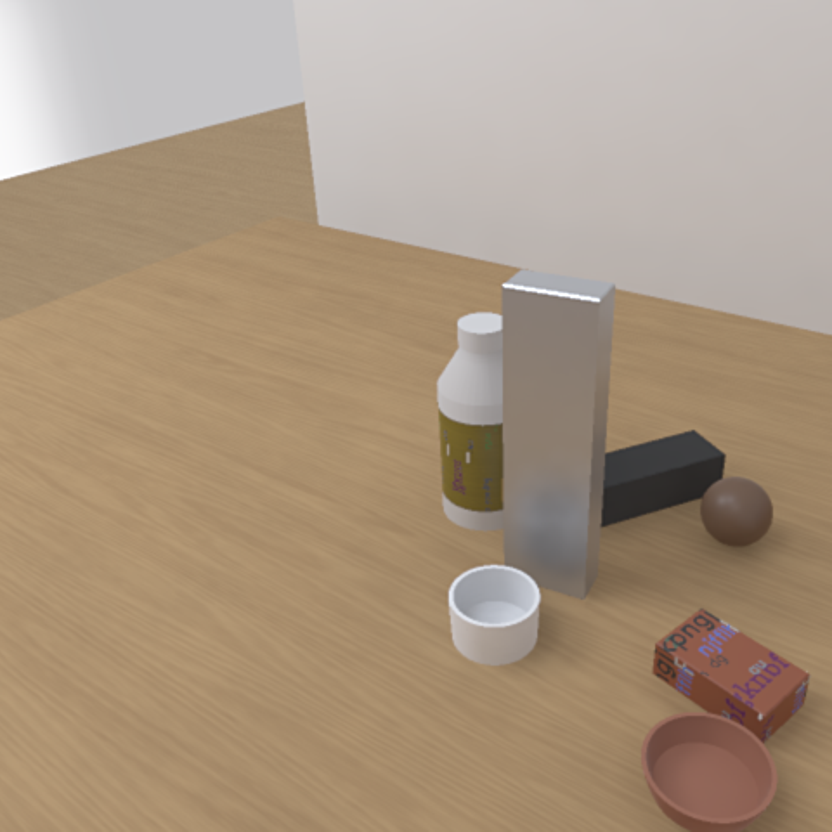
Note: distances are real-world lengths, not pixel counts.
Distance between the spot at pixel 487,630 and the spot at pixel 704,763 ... 120 mm
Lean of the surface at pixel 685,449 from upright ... 90°
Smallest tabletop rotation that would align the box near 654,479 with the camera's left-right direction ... 20°
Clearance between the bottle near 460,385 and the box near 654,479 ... 19 mm
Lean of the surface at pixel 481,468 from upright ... 0°
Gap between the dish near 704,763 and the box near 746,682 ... 7 mm
